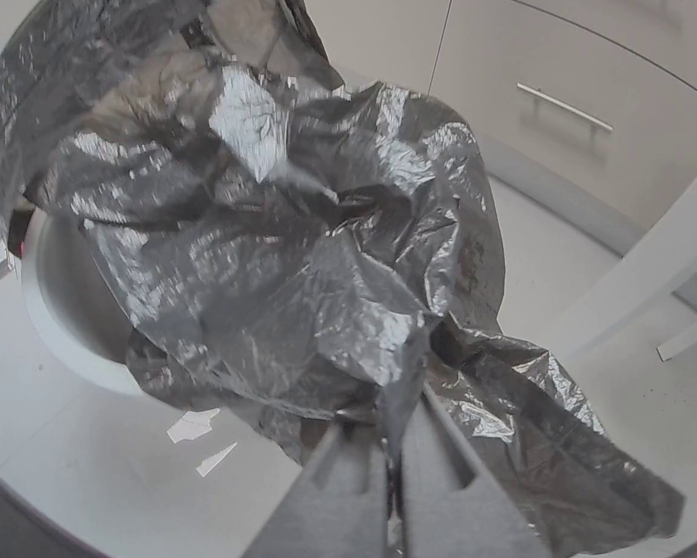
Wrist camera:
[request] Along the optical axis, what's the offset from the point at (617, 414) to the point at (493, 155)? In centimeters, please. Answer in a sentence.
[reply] The point at (493, 155) sits 18.7 cm further back.
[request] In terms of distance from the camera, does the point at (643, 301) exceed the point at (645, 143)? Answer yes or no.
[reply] no
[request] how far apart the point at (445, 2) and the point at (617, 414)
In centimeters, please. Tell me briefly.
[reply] 66.8 cm
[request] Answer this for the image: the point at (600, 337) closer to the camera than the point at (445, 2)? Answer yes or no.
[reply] yes
